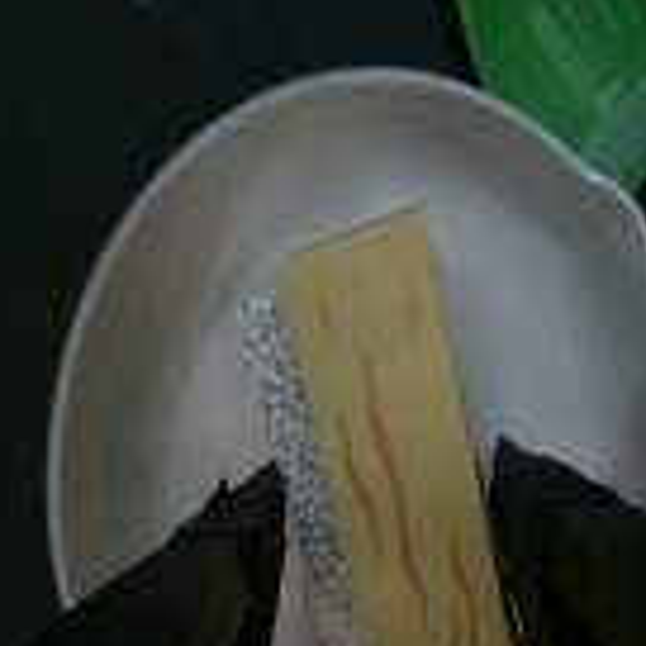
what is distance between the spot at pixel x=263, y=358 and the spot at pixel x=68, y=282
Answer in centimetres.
5.1 centimetres.
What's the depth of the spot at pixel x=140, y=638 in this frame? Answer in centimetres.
8.5 centimetres.
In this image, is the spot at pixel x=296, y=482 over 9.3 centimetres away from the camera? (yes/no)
Yes.
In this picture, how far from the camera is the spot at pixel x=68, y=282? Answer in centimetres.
16.5 centimetres.
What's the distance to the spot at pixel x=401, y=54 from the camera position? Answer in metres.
0.157 metres.
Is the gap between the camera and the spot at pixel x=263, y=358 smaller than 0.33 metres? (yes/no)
Yes.
